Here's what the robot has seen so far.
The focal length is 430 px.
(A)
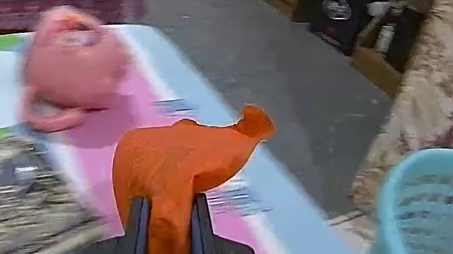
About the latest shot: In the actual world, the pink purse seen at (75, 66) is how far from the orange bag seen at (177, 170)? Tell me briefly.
Approximately 219 millimeters.
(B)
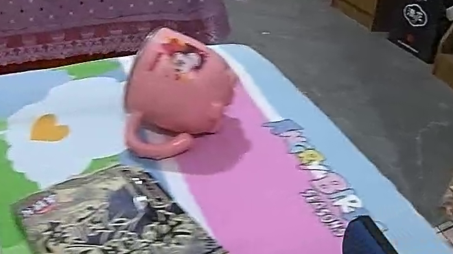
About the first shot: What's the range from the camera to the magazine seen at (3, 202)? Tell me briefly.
Looks like 244 millimeters.
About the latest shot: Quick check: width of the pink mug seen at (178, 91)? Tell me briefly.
Maybe 79 millimeters.
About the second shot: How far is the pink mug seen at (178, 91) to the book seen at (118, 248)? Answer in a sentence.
It's about 129 millimeters.
